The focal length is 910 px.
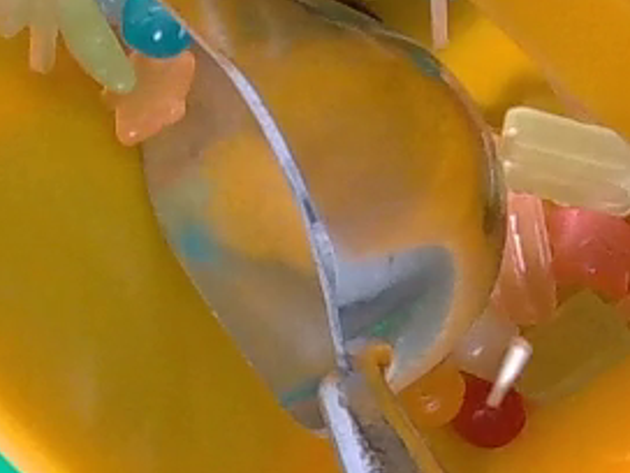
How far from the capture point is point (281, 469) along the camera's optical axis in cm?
15.5

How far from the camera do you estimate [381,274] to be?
11.5 cm

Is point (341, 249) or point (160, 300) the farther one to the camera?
point (160, 300)

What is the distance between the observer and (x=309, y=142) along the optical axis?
0.11 metres

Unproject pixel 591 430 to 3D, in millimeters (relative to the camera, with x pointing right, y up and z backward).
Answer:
(47, -33, -150)

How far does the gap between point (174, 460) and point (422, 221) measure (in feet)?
0.20

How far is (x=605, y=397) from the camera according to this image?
6.01 inches

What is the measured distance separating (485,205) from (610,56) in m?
0.04

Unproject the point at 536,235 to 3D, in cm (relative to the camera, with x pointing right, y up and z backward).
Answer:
(3.9, 0.0, -15.8)

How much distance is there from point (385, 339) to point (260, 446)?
0.157 ft

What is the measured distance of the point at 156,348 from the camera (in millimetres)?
157

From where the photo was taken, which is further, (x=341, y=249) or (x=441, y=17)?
(x=441, y=17)

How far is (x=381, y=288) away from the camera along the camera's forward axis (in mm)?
115

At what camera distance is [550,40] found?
0.307ft

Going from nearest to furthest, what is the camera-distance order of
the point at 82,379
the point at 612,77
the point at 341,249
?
the point at 612,77 < the point at 341,249 < the point at 82,379

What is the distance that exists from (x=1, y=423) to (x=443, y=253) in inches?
2.87

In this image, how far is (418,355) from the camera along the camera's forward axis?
122 mm

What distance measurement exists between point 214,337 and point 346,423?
2.43 inches

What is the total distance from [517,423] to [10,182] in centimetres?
9.8

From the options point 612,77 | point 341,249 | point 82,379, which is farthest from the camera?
point 82,379

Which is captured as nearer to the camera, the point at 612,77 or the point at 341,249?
the point at 612,77

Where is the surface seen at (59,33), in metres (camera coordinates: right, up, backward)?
(-0.045, 0.036, -0.169)

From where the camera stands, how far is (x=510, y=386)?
163 millimetres
